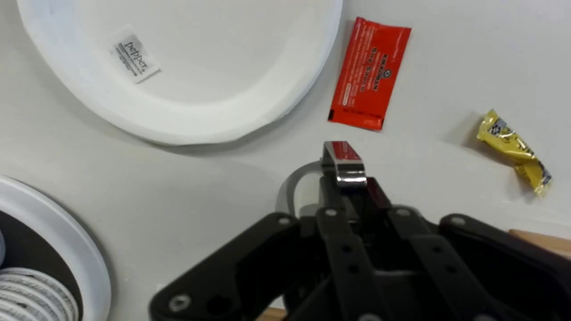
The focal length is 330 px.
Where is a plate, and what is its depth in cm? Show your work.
Position in the image: (238, 51)
Edges: (54, 72), (319, 72)
Apparent size = 319 - 54 = 265 px
True size ≈ 19.6 cm
Distance = focal length * true size / apparent size = 330 * 19.6 / 265 = 24.4 cm
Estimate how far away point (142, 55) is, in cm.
25.6
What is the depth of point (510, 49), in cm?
26.9
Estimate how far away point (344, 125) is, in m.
0.285
